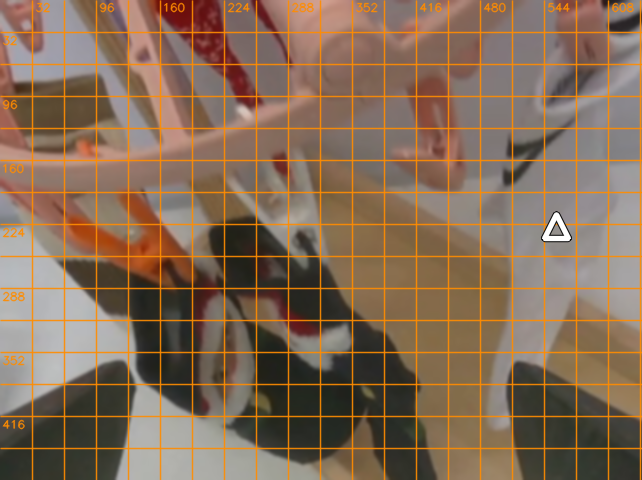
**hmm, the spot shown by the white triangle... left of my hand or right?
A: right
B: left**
A

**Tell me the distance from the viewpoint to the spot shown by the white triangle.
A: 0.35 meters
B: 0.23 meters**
A

